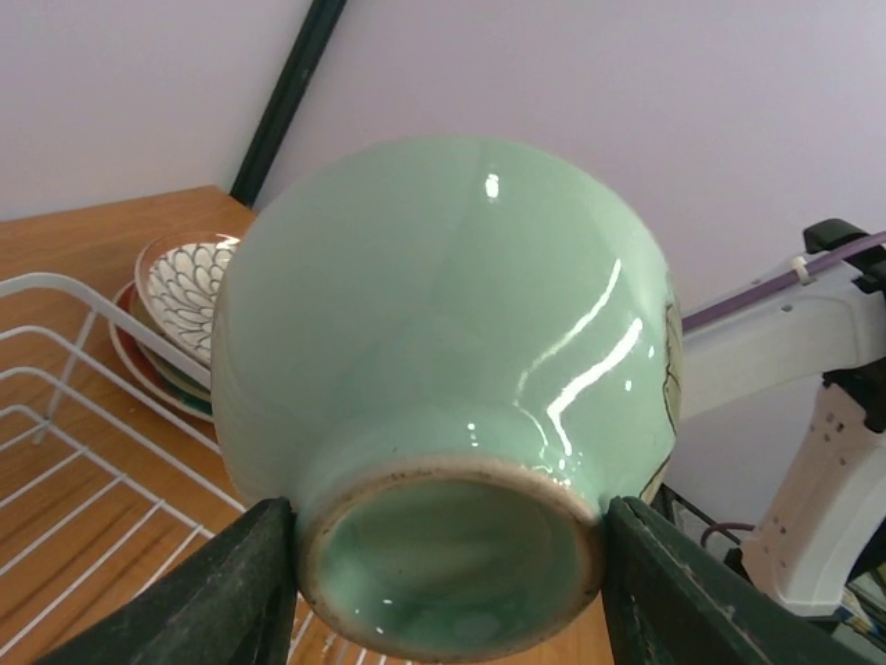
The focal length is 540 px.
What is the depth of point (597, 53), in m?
0.648
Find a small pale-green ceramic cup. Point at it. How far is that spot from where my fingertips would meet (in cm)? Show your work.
Where the fingertips would meet: at (446, 532), depth: about 9.5 cm
Small pale-green ceramic cup: at (447, 333), depth: about 9.0 cm
Forward = object depth - fingertip depth = 9.0 - 9.5 = -0.5 cm
Right of the fingertips: about 0.0 cm
Down from the fingertips: about -3.5 cm
Total distance = sqrt(forward^2 + right^2 + down^2) = sqrt((-0.5)^2 + 0.0^2 + (-3.5)^2) = 3.5 cm
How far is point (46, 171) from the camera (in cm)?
49.9
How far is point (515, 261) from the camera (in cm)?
9.5
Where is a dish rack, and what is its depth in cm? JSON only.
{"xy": [115, 488], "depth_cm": 36.0}
